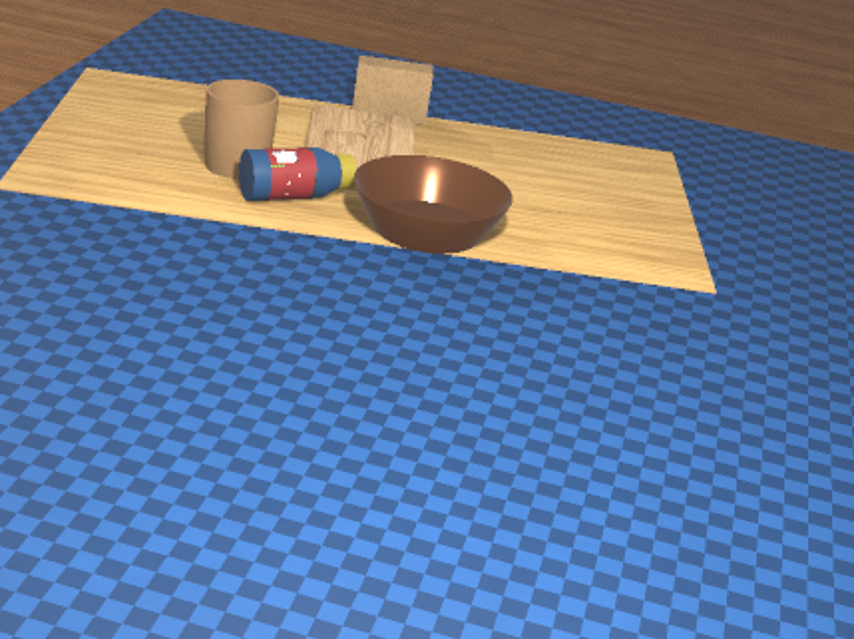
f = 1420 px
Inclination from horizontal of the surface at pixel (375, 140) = 1 deg
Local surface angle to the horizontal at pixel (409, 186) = 61 deg
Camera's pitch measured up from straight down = 62 deg
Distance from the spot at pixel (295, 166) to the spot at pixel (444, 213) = 13.3 cm
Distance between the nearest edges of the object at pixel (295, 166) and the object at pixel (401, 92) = 17.8 cm
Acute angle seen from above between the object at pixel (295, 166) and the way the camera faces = 62 deg
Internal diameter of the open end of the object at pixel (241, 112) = 5.6 cm
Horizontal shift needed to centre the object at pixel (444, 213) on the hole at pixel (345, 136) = 17.1 cm
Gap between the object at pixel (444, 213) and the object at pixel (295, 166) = 1.1 cm
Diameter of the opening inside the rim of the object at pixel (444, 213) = 12.8 cm
